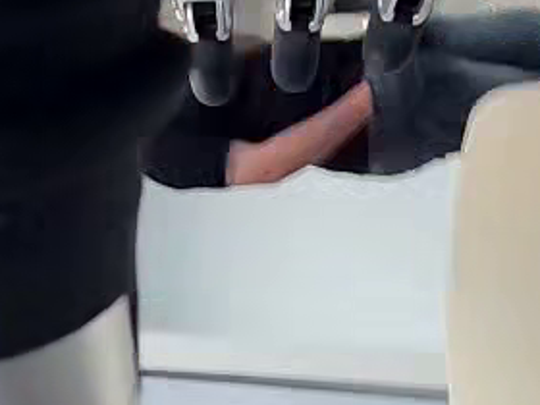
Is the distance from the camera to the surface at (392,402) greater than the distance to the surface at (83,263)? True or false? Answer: True
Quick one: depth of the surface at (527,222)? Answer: 614 millimeters
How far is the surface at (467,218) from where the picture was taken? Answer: 655 millimeters
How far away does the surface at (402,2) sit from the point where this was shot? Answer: 157 millimeters
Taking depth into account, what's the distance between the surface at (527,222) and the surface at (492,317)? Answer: 123 millimeters
